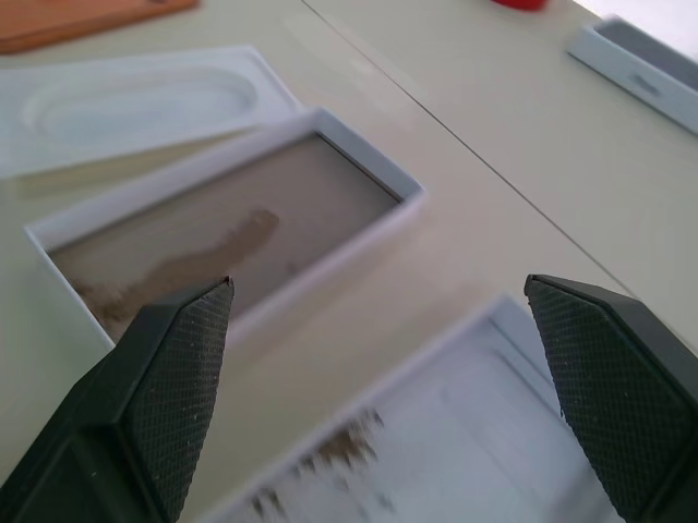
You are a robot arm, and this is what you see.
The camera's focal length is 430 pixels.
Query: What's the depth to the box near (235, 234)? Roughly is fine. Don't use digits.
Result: Two hundred twenty-five millimetres
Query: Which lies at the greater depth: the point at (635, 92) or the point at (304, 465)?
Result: The point at (635, 92)
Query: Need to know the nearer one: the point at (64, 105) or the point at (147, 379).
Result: The point at (147, 379)
